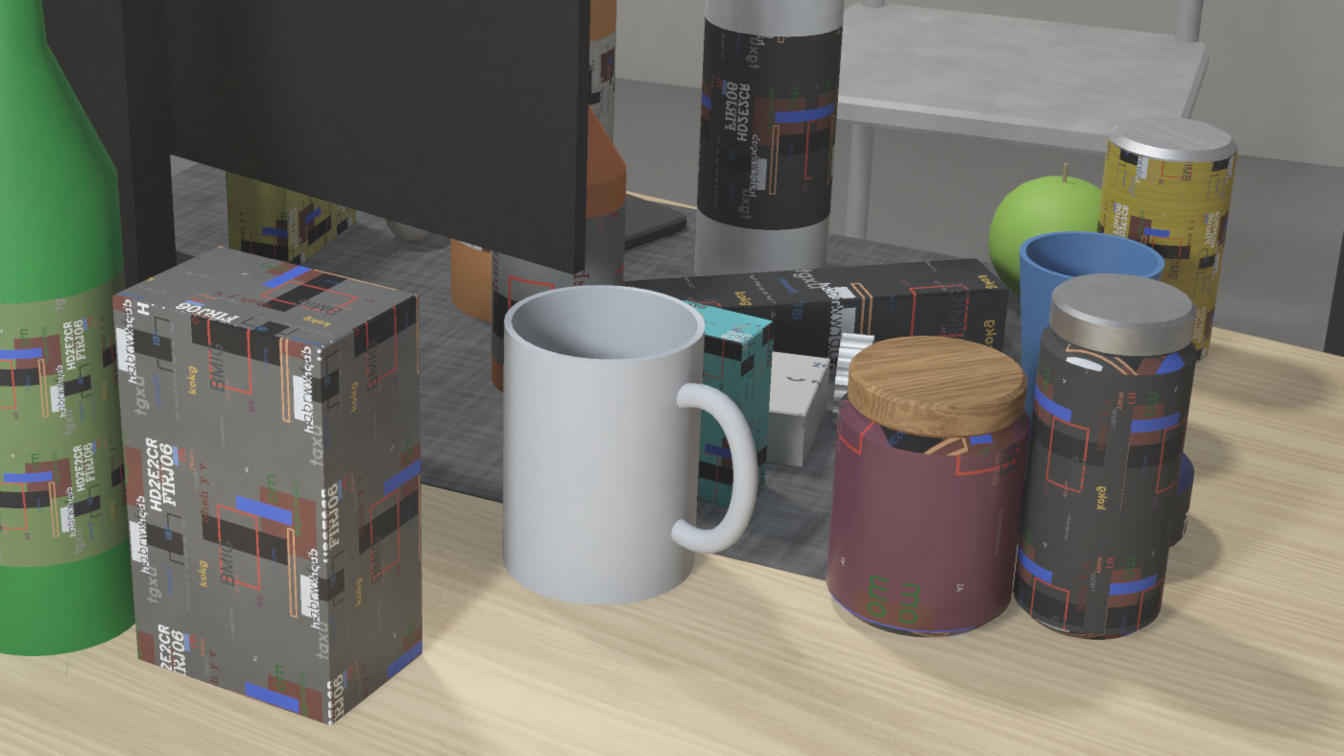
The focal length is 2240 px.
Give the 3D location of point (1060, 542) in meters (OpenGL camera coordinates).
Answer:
(0.157, -0.067, -0.906)

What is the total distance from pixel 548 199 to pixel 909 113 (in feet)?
4.732

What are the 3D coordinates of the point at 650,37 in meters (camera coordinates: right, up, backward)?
(-0.039, 0.607, -3.991)

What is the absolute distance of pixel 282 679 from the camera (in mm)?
847

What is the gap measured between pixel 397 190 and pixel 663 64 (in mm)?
3019

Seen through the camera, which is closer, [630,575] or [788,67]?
[630,575]

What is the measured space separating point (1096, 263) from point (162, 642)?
0.507 meters

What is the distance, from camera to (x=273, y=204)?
4.094ft

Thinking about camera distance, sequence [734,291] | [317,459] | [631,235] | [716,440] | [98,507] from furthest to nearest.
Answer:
[631,235], [734,291], [716,440], [98,507], [317,459]

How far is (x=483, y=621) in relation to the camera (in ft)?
3.018

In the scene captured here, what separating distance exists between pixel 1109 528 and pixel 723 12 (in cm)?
42.7

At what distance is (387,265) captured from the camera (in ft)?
4.202

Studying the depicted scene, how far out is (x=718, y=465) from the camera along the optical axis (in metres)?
1.011

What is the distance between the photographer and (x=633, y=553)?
92.7cm

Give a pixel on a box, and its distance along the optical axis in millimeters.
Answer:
(273, 478), 813 millimeters

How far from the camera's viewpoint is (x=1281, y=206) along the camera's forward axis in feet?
11.546

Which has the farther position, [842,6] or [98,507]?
[842,6]

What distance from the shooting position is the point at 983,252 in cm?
328.2
